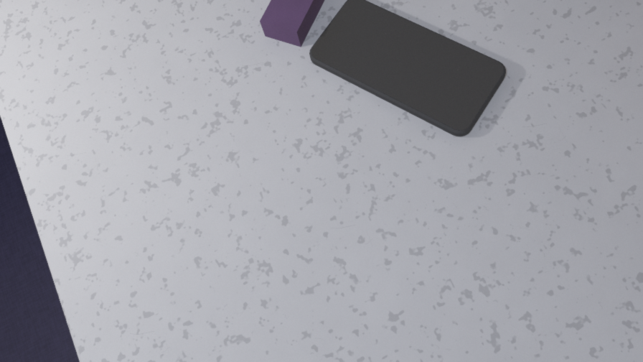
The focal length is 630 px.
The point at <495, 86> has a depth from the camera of 47 cm.
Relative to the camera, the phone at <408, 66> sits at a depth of 48 cm.
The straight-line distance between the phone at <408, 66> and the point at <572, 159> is 14 cm.
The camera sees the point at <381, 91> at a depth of 48 cm.
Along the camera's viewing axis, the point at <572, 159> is 45 cm out.
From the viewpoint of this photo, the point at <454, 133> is 46 cm away.
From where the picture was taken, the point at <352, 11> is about 51 cm away.
